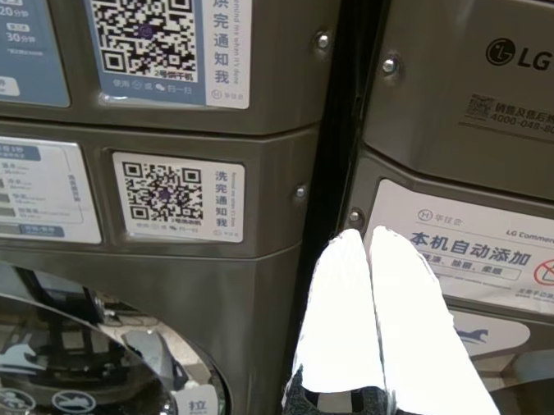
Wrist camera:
[request] Width across the QR sticker, please.
A. 10.2 cm
B. 6.2 cm
[reply] A
[request] Along the viewing direction, how far away is the QR sticker?
A. 25.2 cm
B. 44.0 cm
[reply] B
